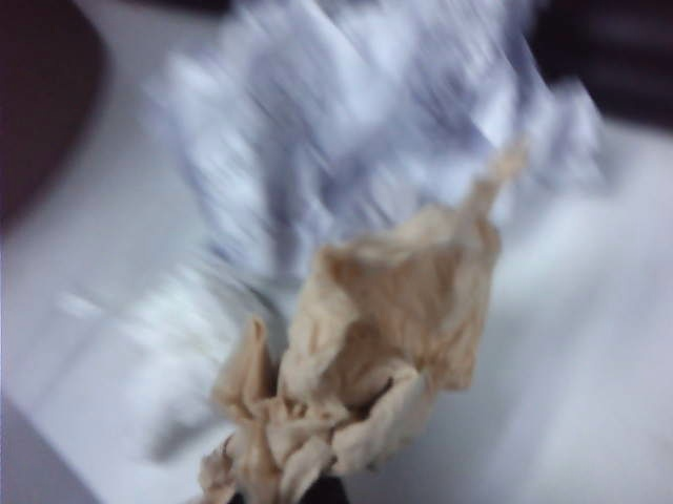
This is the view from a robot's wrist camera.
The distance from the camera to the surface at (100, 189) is 220 millimetres.
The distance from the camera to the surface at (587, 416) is 116 millimetres.
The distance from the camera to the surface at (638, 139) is 138 millimetres.
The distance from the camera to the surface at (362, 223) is 128 millimetres.
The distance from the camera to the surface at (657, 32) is 130 millimetres.
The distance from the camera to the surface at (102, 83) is 251 millimetres.
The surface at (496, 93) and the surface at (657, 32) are 49 millimetres apart.
